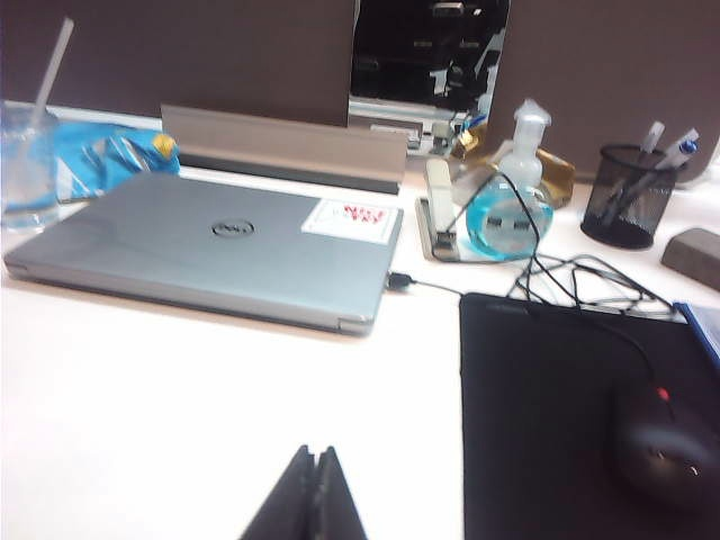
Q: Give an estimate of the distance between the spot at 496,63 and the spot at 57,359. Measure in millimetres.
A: 608 millimetres.
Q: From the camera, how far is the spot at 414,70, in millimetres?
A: 705 millimetres.
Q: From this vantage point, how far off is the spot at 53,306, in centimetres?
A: 41.5 centimetres.
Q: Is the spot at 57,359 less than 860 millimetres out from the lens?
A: Yes.
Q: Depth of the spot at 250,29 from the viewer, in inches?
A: 28.2 inches.
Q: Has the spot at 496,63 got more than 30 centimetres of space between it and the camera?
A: Yes.
